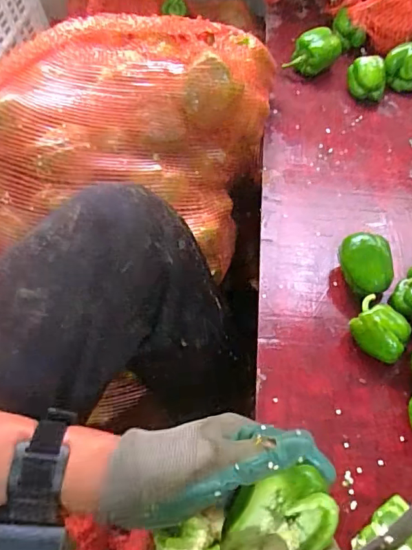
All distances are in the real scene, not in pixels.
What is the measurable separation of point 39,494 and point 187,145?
440 millimetres

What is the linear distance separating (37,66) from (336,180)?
1.434ft

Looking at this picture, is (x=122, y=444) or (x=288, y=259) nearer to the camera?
(x=122, y=444)

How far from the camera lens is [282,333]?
1.776ft

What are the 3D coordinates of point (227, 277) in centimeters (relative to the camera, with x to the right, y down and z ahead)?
(3.2, 0.3, 68.8)

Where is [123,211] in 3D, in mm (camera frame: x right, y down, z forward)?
(-77, -61, 461)

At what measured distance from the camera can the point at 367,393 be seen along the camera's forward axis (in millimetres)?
495

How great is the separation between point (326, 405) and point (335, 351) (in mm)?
64

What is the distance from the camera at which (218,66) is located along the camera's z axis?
601 millimetres

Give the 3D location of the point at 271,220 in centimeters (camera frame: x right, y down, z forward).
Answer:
(9.0, -7.3, 63.8)

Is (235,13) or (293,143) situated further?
(235,13)

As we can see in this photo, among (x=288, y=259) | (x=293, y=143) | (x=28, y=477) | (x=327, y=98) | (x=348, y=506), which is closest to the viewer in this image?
(x=28, y=477)

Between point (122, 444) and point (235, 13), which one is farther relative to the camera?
point (235, 13)

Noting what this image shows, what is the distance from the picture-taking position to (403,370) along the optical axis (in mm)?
509

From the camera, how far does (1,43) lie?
1000 mm

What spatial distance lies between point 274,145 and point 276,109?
0.100m

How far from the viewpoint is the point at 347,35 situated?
838 millimetres

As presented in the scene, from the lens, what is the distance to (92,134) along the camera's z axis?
619 mm

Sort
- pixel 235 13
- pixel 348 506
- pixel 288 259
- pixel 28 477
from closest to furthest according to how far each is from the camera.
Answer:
pixel 28 477, pixel 348 506, pixel 288 259, pixel 235 13

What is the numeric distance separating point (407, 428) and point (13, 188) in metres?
0.539

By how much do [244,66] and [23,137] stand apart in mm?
315

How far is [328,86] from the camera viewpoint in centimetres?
81.9

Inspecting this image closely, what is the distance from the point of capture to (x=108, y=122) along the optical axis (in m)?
0.621
